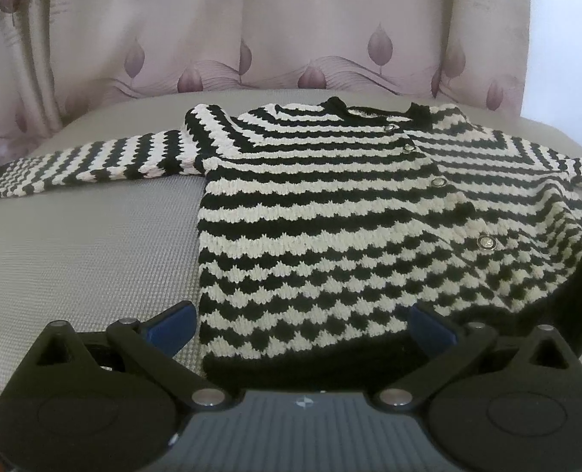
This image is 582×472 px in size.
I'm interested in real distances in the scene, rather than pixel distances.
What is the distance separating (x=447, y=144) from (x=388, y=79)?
0.874ft

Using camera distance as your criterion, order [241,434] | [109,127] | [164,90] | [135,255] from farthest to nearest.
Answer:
[164,90]
[109,127]
[135,255]
[241,434]

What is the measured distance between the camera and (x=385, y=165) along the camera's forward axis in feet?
1.032

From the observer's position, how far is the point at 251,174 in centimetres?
29.6

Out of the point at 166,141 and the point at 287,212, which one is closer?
the point at 287,212

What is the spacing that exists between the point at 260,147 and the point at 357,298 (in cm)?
21.2

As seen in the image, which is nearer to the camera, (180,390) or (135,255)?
(180,390)

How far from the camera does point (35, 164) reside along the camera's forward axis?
1.101ft

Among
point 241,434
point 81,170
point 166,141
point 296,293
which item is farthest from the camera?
point 166,141

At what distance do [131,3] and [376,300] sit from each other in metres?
0.669

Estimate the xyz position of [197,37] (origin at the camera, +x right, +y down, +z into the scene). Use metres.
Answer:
(-0.184, -0.381, 0.514)

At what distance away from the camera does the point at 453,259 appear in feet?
0.695

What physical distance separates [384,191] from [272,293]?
0.488 feet

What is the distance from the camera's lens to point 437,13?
0.464 metres

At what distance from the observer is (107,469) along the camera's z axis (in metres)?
0.037

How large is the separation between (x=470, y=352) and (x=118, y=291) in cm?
21.2

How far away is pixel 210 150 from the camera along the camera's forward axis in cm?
33.0

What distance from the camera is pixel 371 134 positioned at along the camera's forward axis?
377 millimetres

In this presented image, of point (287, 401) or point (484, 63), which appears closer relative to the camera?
point (287, 401)

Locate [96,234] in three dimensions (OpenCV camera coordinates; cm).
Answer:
(-17.0, 0.0, 24.4)

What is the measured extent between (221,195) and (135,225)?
8.0 centimetres

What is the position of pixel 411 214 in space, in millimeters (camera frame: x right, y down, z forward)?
(100, -17, 253)

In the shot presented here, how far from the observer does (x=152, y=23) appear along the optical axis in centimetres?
48.8
